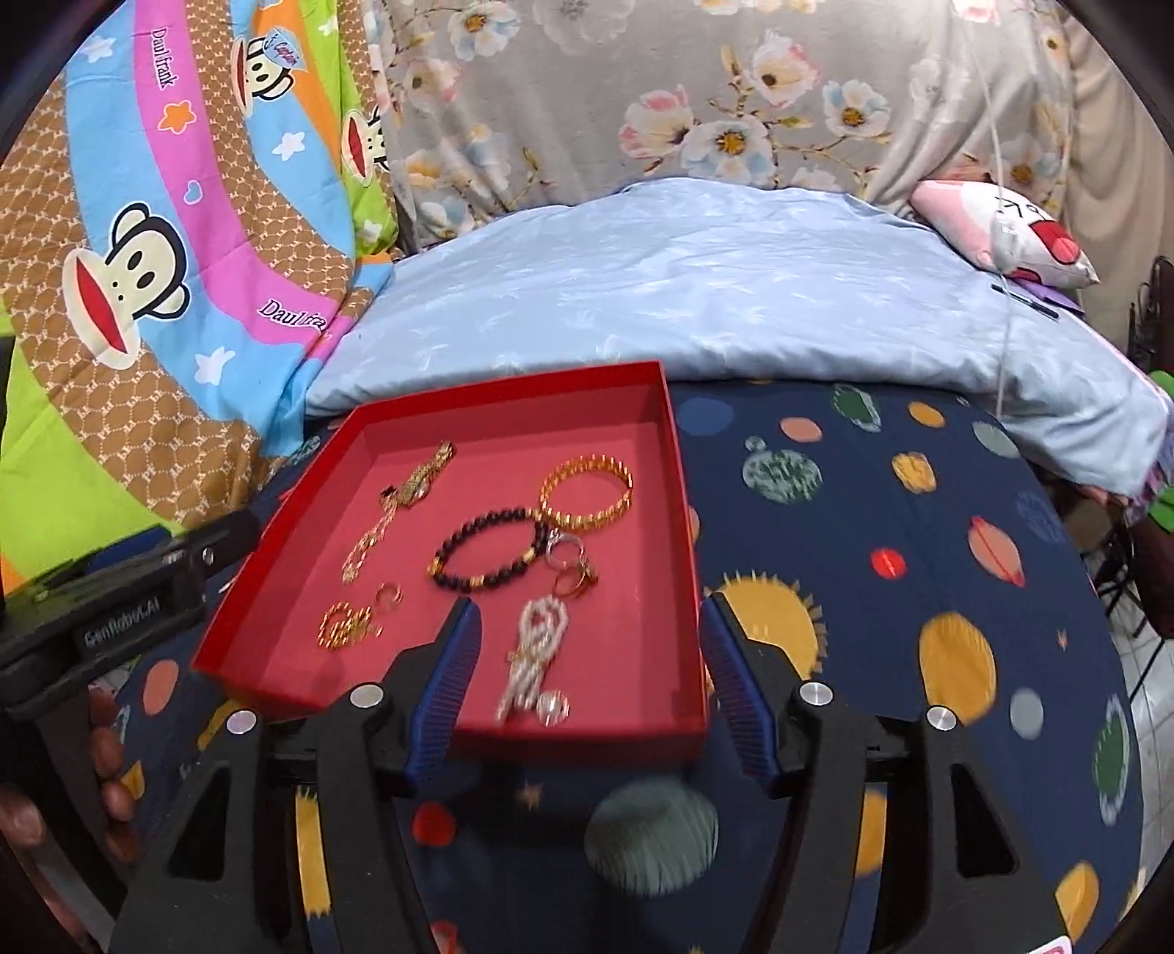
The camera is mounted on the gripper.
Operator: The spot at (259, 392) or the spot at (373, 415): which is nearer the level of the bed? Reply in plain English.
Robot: It's the spot at (373, 415).
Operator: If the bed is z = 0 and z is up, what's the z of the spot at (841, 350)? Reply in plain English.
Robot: It's 1.2 in up.
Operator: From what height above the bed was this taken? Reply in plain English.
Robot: It's 7.2 in up.
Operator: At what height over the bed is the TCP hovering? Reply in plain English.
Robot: I'd estimate 2.8 in.
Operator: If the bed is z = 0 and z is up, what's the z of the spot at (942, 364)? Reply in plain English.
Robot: It's 1.1 in up.
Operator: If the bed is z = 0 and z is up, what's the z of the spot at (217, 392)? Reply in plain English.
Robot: It's 3.2 in up.
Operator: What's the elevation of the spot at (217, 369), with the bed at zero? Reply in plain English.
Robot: It's 4.0 in up.
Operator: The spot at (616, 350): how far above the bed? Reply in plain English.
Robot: Its height is 1.3 in.
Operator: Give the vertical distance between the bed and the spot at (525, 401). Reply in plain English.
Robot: It's 1.1 in up.
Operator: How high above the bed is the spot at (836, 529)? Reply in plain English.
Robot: It's 0.0 in up.
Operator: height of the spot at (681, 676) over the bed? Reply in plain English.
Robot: Its height is 0.0 in.
